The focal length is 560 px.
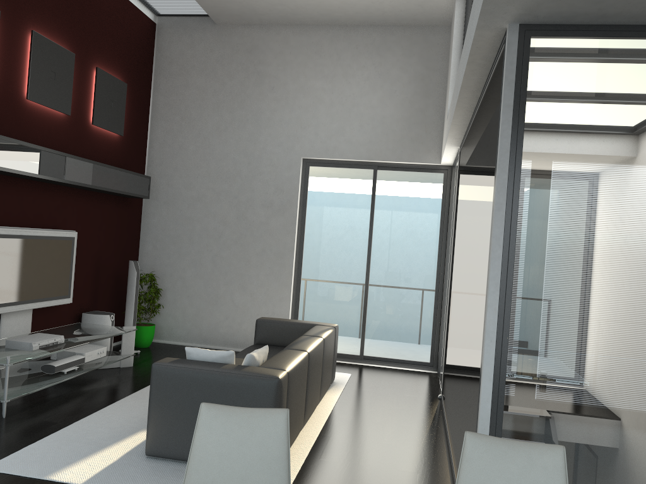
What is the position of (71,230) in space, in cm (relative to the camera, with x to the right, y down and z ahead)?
(-286, -13, 637)

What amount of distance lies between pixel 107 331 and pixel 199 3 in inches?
167

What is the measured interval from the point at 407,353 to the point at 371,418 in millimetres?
2406

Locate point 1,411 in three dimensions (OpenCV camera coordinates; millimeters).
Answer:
(-2618, 1380, 4557)

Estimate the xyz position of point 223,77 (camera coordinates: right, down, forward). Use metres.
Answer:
(-1.38, -2.28, 7.77)

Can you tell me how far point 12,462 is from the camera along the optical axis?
11.8 ft

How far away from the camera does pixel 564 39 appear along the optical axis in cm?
270

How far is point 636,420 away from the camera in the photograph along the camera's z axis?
2620 mm

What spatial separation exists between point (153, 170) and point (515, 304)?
631cm

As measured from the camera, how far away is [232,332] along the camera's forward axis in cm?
769

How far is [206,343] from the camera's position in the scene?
7.75m

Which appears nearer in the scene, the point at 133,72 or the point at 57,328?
the point at 57,328

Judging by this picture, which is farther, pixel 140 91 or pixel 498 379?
pixel 140 91

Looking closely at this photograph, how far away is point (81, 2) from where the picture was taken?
624cm

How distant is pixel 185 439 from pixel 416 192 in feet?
15.4

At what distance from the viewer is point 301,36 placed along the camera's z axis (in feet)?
24.9

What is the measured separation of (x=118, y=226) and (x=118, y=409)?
10.5ft

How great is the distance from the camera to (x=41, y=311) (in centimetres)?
595

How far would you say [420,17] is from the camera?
706 cm

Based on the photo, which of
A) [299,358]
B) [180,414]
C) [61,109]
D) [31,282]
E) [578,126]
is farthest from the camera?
[61,109]

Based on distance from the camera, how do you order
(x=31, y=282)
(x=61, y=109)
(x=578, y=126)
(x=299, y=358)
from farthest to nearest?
(x=61, y=109)
(x=31, y=282)
(x=299, y=358)
(x=578, y=126)

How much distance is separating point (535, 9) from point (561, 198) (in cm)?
88
